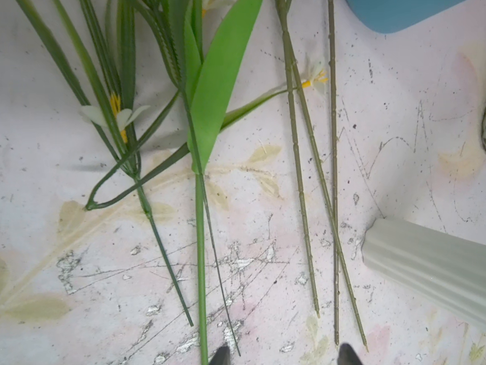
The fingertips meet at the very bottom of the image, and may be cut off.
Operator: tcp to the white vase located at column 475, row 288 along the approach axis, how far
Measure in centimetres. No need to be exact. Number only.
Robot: 9
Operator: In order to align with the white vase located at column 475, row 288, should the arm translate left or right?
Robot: right
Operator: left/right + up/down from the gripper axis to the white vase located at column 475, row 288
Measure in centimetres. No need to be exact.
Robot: 13 to the right / 5 down
